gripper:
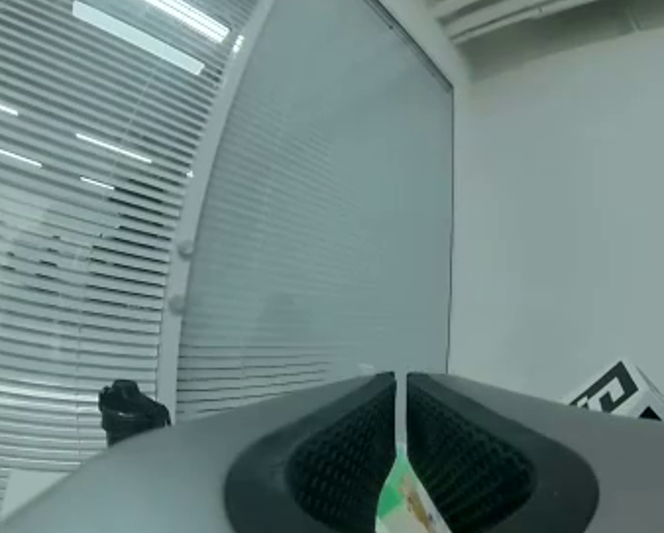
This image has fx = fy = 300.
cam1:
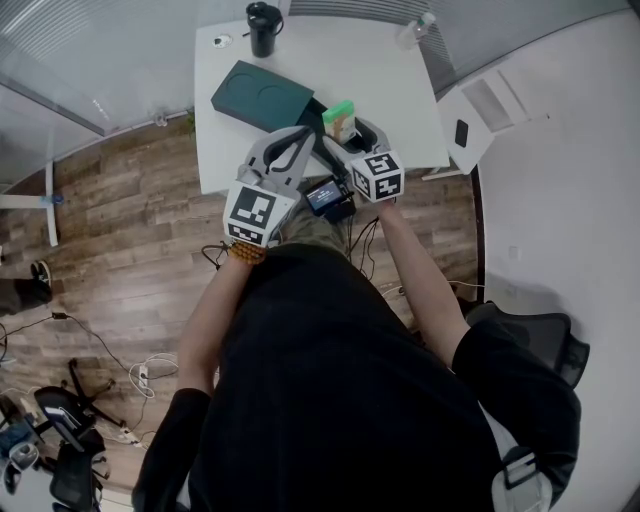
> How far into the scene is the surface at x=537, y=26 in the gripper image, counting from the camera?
From the lens, the surface at x=537, y=26 in the gripper image is about 106.7 centimeters away.
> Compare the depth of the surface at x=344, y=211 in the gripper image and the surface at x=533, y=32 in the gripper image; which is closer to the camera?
Between the surface at x=344, y=211 in the gripper image and the surface at x=533, y=32 in the gripper image, the lens is nearest to the surface at x=344, y=211 in the gripper image.
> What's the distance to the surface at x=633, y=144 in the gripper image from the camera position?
The scene depth at the surface at x=633, y=144 in the gripper image is 76.3 centimeters.
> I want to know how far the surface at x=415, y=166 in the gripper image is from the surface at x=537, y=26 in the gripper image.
A string stretched from the surface at x=415, y=166 in the gripper image to the surface at x=537, y=26 in the gripper image would measure 121.2 centimeters.
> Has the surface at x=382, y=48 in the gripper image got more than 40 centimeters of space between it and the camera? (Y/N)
Y
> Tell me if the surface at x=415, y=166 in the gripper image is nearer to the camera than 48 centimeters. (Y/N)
N
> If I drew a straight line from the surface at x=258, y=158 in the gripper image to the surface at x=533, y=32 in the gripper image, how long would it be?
Straight-line distance, the surface at x=258, y=158 in the gripper image to the surface at x=533, y=32 in the gripper image: 167.2 centimeters.
